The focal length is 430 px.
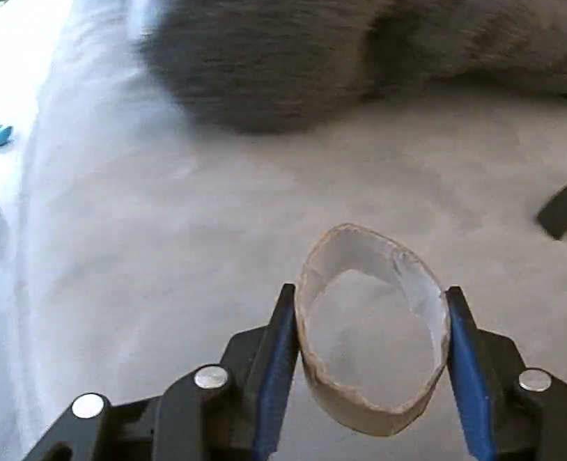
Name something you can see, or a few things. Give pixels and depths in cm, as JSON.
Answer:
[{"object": "squashed brown cardboard tube", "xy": [371, 340], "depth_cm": 16.1}, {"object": "pale grey bed sheet", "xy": [235, 229], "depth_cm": 19.4}]

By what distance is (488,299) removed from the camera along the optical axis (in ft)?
0.572

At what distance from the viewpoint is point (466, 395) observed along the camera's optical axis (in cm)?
8.2

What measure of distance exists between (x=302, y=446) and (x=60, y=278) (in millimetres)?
128

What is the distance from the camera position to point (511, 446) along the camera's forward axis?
0.062 m

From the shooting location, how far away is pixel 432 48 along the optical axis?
0.663 feet

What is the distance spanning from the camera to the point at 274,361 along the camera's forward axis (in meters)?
0.090

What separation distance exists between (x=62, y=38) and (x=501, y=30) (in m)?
0.377

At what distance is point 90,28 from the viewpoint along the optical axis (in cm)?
33.2

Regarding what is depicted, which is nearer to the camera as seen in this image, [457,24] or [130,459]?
[130,459]

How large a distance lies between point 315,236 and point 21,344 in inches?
6.00

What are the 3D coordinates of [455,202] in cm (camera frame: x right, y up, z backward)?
(9.1, 1.4, -21.4)

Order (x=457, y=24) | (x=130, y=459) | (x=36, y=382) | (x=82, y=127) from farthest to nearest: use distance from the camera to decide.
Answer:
(x=82, y=127) → (x=457, y=24) → (x=36, y=382) → (x=130, y=459)

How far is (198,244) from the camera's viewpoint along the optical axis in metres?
0.188

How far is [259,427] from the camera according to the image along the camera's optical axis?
0.243ft

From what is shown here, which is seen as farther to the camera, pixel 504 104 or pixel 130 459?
pixel 504 104

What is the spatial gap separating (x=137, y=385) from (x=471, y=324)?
12.0 centimetres

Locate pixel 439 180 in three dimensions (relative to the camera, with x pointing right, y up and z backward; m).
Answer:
(0.086, 0.028, -0.225)
